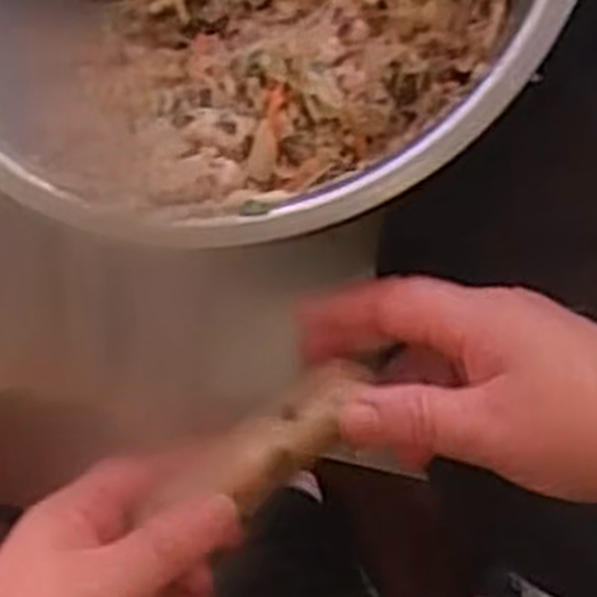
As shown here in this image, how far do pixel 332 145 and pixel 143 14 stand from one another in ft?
0.39

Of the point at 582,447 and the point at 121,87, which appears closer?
the point at 582,447

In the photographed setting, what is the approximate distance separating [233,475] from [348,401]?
0.05 metres

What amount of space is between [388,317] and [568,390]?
0.241 feet

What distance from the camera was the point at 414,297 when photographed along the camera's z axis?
1.290 ft

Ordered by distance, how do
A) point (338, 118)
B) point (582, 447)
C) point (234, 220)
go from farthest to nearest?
point (338, 118), point (234, 220), point (582, 447)

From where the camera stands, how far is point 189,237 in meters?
0.39

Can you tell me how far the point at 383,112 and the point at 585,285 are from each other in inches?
4.34

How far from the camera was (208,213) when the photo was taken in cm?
39.3

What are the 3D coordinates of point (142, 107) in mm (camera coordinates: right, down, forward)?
(-66, -80, 461)

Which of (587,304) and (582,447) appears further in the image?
(587,304)

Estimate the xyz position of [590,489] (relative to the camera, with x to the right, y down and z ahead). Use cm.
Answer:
(9.2, 6.1, 34.9)

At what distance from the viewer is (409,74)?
445 mm

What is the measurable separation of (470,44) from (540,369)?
5.85 inches

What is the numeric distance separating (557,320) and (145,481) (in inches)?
6.45

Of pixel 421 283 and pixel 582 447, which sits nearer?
pixel 582 447

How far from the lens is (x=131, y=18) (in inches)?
19.47

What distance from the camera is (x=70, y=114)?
47.1cm

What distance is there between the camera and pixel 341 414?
0.38 meters

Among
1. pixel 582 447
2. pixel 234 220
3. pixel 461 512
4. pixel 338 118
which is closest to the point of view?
pixel 582 447

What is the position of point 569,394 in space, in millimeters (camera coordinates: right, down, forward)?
(85, 31, 349)

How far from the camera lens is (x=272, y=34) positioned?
458 millimetres

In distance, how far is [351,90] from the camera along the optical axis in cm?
43.4
